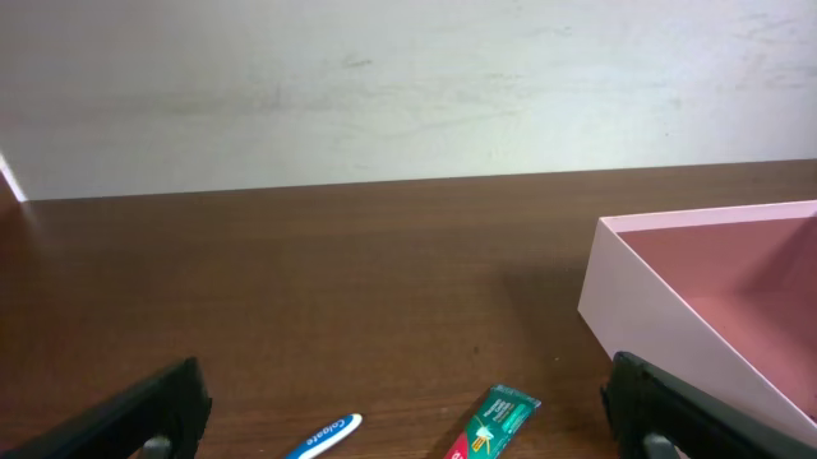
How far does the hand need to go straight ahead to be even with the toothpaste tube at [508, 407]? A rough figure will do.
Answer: Something like 5 inches.
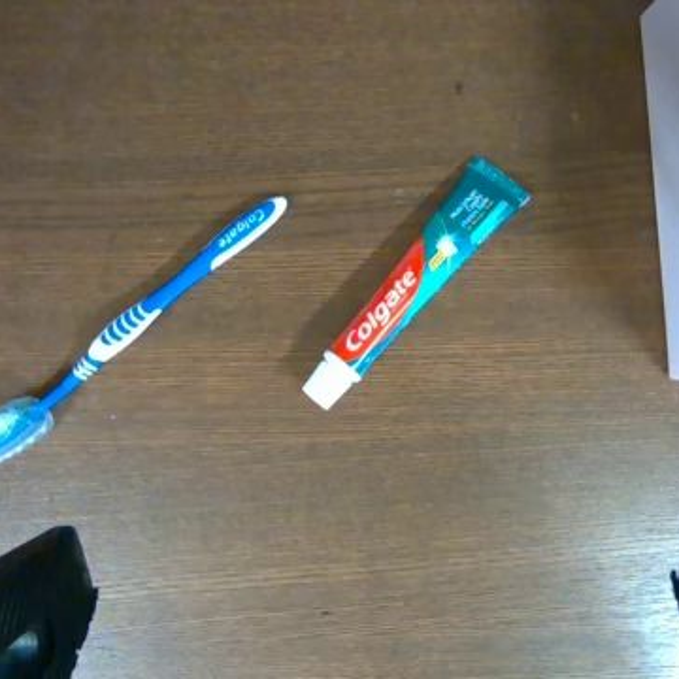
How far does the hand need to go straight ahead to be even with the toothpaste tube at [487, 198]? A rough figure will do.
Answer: Something like 9 inches.
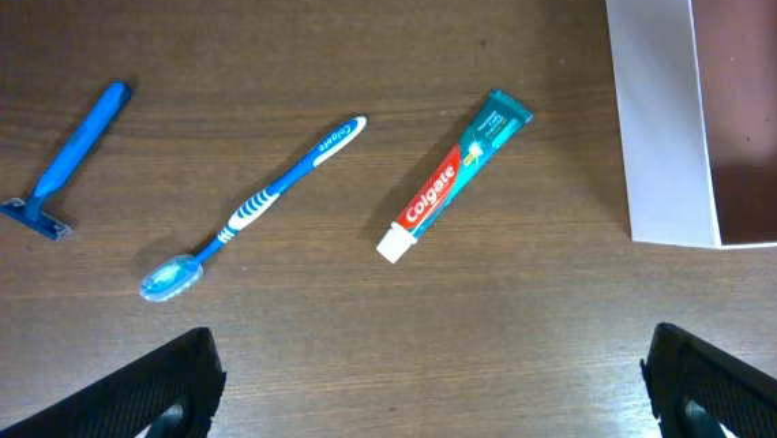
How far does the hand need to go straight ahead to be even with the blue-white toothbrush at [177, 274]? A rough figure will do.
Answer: Something like 6 inches.
